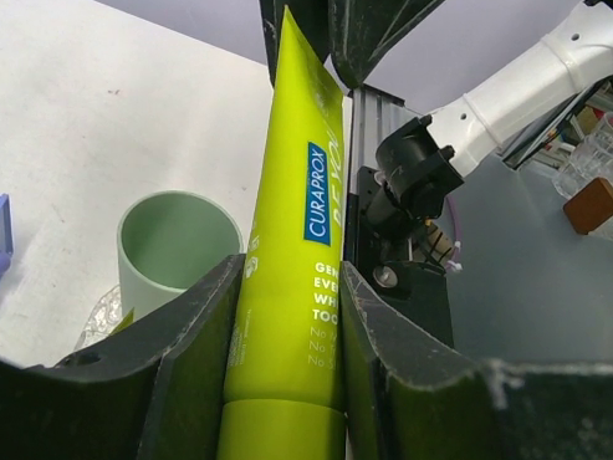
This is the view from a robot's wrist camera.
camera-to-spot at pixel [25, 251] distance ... 43 centimetres
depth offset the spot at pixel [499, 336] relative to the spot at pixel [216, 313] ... 49 centimetres
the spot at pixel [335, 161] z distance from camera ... 15 centimetres
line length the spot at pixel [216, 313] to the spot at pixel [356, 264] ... 46 centimetres
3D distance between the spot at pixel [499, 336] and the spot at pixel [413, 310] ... 12 centimetres
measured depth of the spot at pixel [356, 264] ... 55 centimetres
